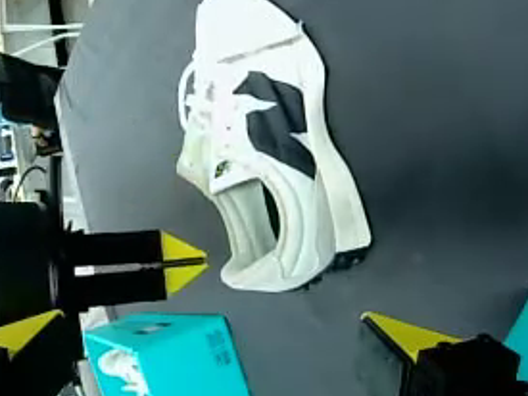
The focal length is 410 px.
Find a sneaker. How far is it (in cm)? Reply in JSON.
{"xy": [262, 156], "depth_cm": 30.5}
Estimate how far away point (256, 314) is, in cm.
47.7
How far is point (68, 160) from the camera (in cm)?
112.6
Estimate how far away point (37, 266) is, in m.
0.174
